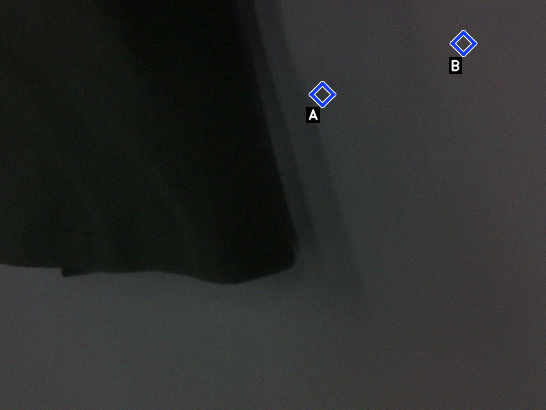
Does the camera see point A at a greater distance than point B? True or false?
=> true
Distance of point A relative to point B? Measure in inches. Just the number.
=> 2
